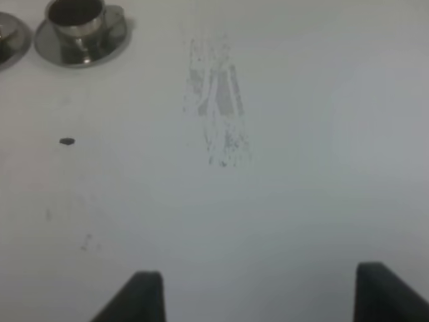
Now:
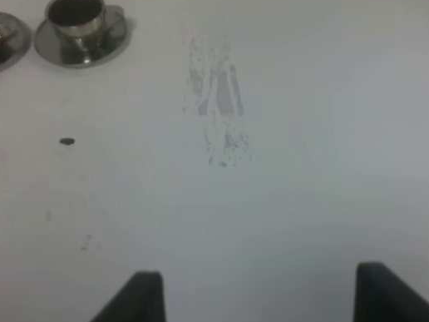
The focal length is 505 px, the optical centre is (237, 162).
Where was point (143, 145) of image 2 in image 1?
[143, 145]
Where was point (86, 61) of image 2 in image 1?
[86, 61]
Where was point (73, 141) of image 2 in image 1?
[73, 141]
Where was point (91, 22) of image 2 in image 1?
[91, 23]
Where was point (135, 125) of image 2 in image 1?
[134, 125]
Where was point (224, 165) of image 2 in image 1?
[224, 165]
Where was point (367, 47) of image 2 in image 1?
[368, 46]
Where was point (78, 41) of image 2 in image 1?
[78, 41]
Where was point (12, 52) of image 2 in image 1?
[13, 52]
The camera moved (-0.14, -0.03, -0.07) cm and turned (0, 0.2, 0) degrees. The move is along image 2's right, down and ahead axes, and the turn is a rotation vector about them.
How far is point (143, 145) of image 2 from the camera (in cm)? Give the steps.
Same point in image 1: (143, 145)
Lens distortion: small
Corrected for the turn = (143, 145) rotated by (0, -0.2, 0) degrees = (141, 145)
Parallax in x = 141 - 143 = -2 px, too small to triangulate
Depth ~ 44.1 cm
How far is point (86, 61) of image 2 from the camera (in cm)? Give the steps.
Same point in image 1: (86, 61)
Lens distortion: small
Corrected for the turn = (86, 61) rotated by (0, -0.2, 0) degrees = (84, 61)
Parallax in x = 84 - 86 = -2 px, too small to triangulate
Depth ~ 49.3 cm
